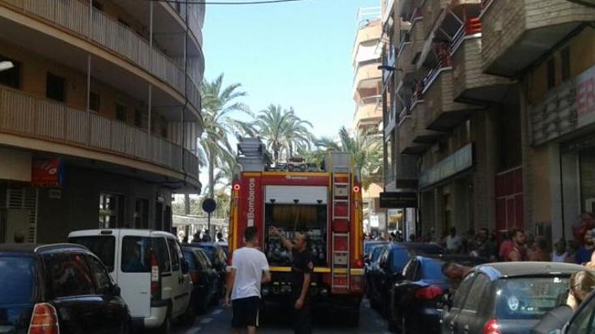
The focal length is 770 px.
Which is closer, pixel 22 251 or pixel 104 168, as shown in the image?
pixel 22 251

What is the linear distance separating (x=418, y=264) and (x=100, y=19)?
43.5 ft

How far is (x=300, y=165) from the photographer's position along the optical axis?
53.4 ft

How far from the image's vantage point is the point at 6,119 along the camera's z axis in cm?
1748

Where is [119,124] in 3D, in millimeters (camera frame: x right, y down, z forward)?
(-5289, -1271, 22665)

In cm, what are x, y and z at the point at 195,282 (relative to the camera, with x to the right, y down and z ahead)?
(-214, 242, 1617)

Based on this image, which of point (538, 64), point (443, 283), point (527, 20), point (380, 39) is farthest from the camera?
point (380, 39)

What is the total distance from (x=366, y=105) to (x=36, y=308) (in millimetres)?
61625

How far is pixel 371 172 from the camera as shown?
2252 inches

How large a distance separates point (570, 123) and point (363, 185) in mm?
40810

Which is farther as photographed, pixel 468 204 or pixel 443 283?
pixel 468 204

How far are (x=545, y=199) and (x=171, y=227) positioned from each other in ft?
74.0

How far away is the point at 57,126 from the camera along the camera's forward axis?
19453 millimetres

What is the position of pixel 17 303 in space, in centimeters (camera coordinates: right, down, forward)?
(-252, 123, 688)

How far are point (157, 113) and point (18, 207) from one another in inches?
480

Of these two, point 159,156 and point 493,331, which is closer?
point 493,331

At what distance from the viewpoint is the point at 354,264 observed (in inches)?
559

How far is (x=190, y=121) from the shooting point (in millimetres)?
33834

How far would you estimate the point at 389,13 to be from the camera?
45.7 metres

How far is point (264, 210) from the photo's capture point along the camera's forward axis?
1490cm

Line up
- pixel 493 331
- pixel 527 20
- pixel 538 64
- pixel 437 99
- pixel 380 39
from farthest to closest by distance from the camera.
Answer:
pixel 380 39 → pixel 437 99 → pixel 538 64 → pixel 527 20 → pixel 493 331

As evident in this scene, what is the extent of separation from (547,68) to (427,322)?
762cm

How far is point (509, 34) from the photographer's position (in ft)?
49.5
